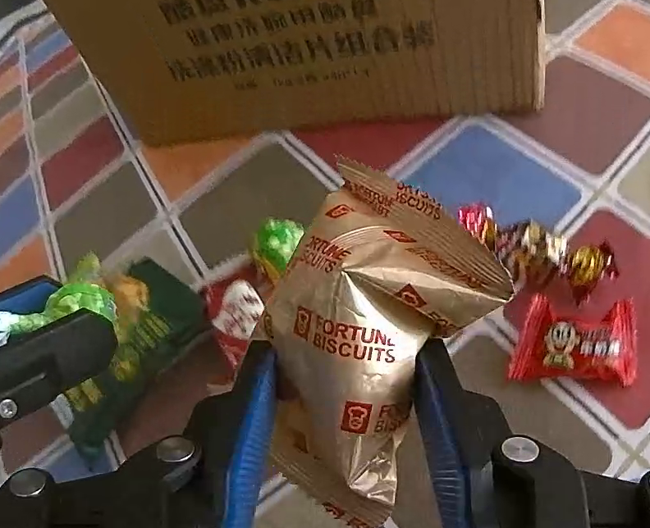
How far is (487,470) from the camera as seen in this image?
7.5 centimetres

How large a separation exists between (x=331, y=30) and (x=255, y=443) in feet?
0.56

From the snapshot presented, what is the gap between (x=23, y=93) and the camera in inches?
17.57

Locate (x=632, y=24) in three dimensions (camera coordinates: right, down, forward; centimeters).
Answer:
(18.3, -13.9, 23.5)

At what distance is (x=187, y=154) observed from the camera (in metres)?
0.28

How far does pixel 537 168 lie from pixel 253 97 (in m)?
0.14

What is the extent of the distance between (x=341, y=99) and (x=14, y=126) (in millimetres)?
354

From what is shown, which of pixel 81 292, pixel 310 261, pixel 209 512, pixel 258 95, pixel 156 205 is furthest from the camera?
pixel 156 205

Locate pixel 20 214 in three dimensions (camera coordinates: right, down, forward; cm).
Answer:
(-21.7, -3.1, 31.3)

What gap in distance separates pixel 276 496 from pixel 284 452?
6.0cm

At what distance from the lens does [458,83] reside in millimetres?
213

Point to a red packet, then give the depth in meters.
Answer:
(575, 342), 0.145 meters

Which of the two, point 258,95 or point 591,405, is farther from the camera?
point 258,95

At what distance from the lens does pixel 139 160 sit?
0.30 meters

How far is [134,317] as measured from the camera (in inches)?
7.90

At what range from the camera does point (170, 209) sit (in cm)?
26.1

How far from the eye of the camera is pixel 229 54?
220 mm

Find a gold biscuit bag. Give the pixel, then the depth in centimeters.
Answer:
(371,309), 10.8 centimeters

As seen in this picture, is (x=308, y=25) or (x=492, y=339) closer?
(x=492, y=339)
